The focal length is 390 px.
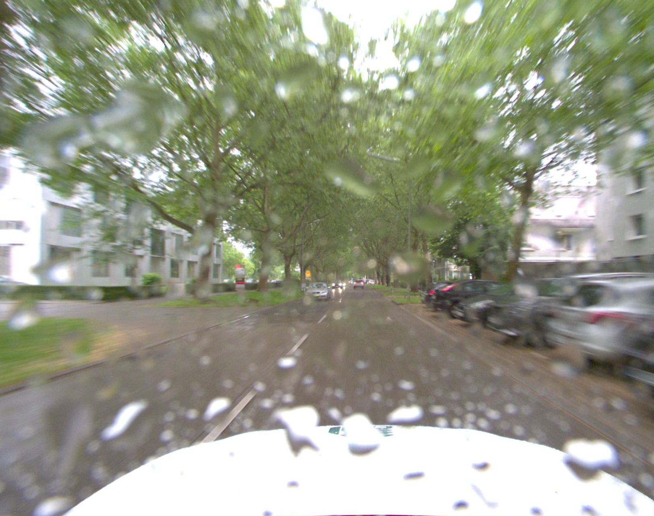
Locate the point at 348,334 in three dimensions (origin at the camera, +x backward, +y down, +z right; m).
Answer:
(-10.73, 2.11, 0.61)

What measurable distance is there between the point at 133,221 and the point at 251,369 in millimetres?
25973

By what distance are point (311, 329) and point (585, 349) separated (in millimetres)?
8055

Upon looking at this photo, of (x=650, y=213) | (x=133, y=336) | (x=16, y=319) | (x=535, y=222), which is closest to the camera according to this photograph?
(x=133, y=336)

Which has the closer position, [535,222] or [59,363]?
[59,363]

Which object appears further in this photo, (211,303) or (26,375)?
(211,303)

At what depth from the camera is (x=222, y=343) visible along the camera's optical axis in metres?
10.1

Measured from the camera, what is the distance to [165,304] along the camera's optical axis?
834 inches

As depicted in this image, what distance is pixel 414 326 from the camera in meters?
12.5

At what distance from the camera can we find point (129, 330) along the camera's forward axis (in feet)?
39.2

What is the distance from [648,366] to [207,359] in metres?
7.21

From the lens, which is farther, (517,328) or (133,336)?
(133,336)

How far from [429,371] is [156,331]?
9167 mm

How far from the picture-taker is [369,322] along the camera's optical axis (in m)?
13.7

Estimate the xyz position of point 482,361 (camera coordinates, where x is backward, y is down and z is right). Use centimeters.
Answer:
(-687, 188, 284)

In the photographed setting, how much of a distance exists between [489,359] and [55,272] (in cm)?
3620

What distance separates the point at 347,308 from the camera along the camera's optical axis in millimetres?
19793

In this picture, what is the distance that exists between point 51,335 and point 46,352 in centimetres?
209

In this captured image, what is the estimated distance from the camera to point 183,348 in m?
9.68

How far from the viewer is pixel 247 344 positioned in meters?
9.60

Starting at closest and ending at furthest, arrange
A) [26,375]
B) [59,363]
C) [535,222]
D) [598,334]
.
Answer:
[598,334]
[26,375]
[59,363]
[535,222]

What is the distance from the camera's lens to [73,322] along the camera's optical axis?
12445 millimetres

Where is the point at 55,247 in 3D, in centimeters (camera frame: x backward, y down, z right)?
(-3336, -75, -2173)
